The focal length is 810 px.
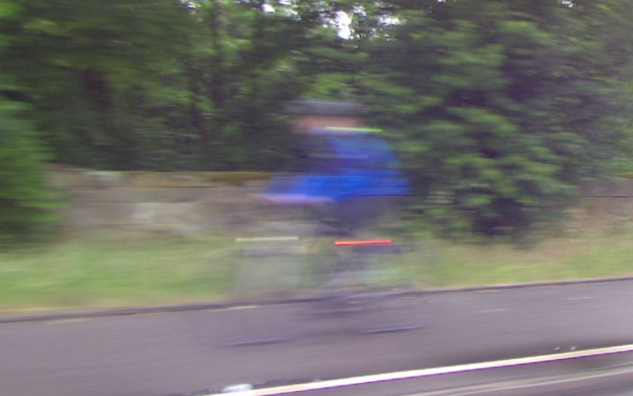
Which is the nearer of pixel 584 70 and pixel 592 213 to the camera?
pixel 584 70

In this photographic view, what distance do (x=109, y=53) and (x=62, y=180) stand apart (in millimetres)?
2391

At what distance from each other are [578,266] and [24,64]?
885cm

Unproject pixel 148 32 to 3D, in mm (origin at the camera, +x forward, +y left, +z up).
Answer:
(14250, 2677, 2658)

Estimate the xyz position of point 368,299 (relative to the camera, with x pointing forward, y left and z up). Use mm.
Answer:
(6756, -448, -811)

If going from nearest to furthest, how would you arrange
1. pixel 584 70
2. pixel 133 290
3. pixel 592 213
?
pixel 133 290
pixel 584 70
pixel 592 213

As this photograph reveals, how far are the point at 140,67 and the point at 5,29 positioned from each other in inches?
76.3

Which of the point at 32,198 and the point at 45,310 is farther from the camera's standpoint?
the point at 32,198

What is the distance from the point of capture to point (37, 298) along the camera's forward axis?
25.0ft

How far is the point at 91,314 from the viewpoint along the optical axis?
7.17 metres

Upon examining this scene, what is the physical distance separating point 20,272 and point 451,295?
12.9 feet

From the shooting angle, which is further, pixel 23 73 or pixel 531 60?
pixel 23 73

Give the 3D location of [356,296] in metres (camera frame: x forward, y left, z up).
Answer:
(6.68, -0.35, -0.77)

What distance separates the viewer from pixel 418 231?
6.71m

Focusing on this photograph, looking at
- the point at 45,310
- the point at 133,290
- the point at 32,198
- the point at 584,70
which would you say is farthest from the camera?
the point at 584,70

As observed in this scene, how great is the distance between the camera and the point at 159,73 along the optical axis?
48.6 ft

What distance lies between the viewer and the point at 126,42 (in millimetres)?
15520

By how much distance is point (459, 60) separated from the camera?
11004 millimetres

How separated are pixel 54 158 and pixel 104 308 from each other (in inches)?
275

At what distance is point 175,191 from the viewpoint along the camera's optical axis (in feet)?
41.4

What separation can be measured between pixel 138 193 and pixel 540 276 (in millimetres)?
6286

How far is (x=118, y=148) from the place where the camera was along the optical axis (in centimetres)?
1593

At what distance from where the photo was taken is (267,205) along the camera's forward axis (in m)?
13.0
